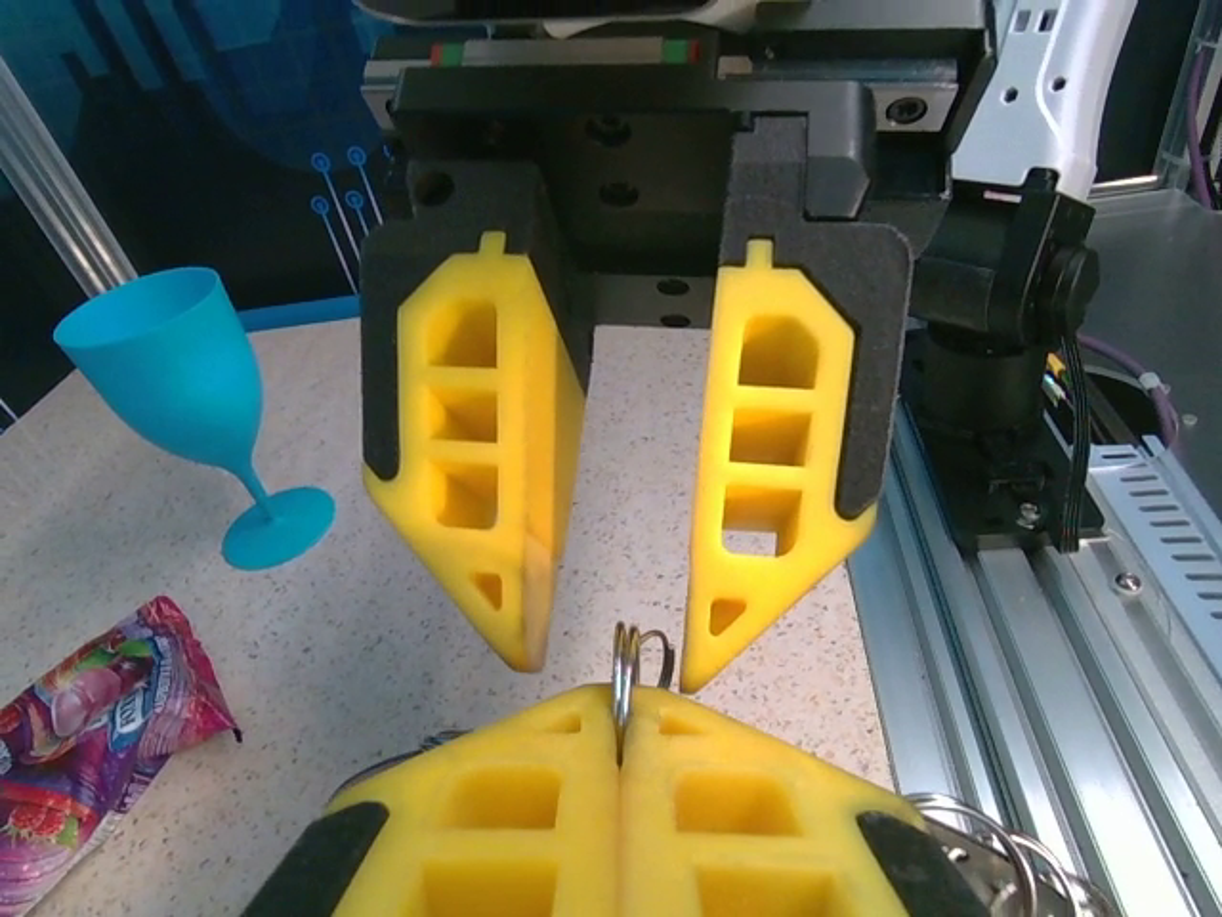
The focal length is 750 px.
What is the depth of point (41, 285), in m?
0.718
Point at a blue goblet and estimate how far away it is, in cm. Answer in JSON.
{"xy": [193, 409], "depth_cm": 38.7}
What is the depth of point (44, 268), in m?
0.723
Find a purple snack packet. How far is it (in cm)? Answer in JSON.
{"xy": [96, 713], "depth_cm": 34.0}
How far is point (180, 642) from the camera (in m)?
0.386
